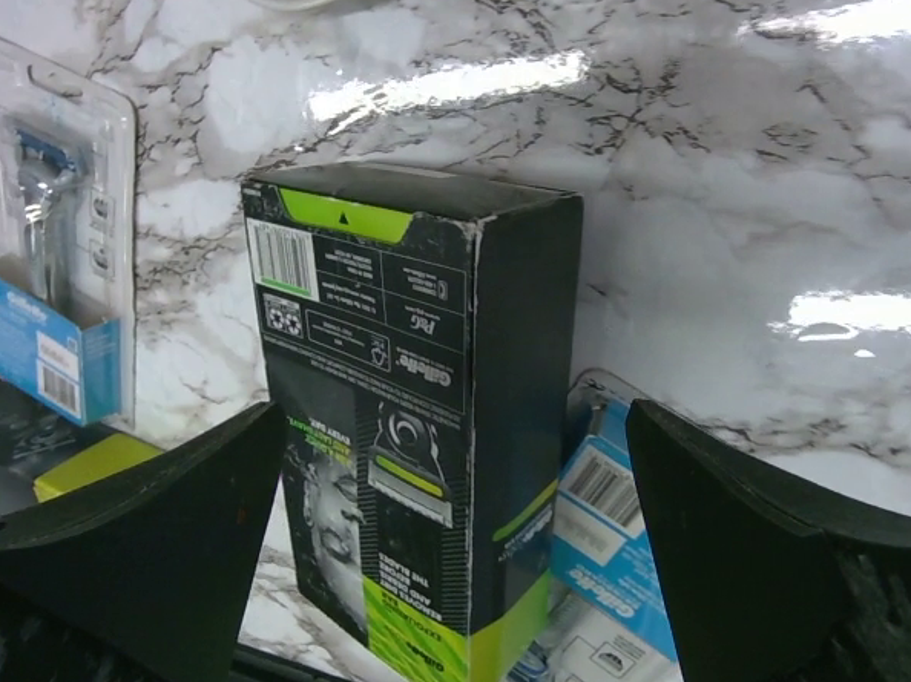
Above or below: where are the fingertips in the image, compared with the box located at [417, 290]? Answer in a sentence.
The fingertips appear below the box located at [417, 290] in the image.
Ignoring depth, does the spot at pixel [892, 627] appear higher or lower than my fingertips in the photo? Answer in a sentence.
In the photo, the spot at pixel [892, 627] appears lower than the fingertips.
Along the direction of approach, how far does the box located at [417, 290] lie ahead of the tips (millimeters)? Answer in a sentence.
Along the gripper's pointing direction, the box located at [417, 290] lies ahead of the fingertips by 31 millimeters.
